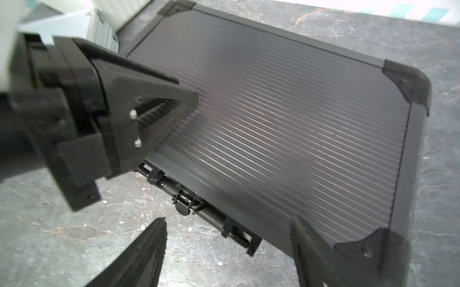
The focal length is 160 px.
forward reach from the fingertips to the black handle seen at (199, 208):
49 millimetres
the black handle seen at (199, 208) sideways distance from gripper:
27 millimetres left
